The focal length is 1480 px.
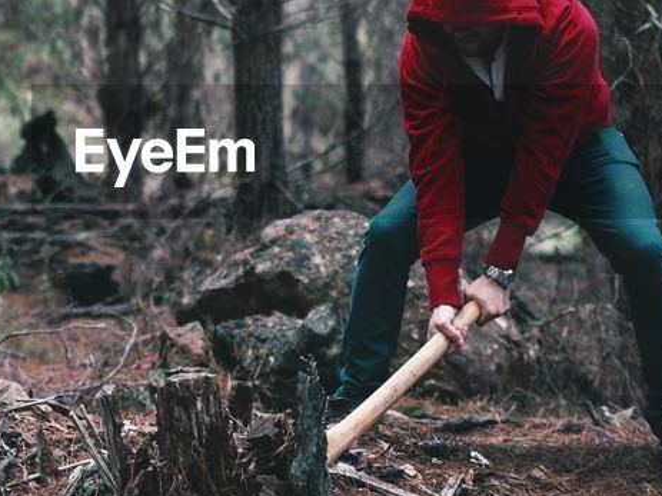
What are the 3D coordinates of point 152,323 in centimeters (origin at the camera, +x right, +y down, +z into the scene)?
(-86, 36, 719)

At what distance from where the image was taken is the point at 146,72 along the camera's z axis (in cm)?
1066

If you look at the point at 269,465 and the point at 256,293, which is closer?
the point at 269,465

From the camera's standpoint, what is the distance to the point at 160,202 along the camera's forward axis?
9.96 metres

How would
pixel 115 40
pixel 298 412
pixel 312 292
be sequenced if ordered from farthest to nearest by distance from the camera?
pixel 115 40 > pixel 312 292 > pixel 298 412

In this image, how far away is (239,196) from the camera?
27.0 ft

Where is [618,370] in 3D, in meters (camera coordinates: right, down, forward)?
(1.25, 0.53, 6.52)

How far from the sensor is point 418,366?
4133mm

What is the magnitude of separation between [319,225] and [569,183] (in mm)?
2265

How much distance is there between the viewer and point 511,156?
4689 millimetres

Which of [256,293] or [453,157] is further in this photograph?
[256,293]

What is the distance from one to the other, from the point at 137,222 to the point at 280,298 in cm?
296

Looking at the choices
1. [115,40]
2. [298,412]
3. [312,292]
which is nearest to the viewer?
[298,412]

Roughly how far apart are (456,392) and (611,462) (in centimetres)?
114

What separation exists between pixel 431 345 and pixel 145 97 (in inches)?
265

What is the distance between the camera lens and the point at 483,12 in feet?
13.6

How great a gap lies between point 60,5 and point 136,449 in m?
11.0

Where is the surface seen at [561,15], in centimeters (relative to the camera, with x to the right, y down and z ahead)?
(69, -69, 440)

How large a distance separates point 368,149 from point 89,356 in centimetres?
524

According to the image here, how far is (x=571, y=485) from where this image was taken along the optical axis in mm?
4673

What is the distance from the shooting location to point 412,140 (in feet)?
15.2

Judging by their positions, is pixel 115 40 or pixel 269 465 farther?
pixel 115 40

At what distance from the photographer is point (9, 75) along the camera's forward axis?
1778 cm
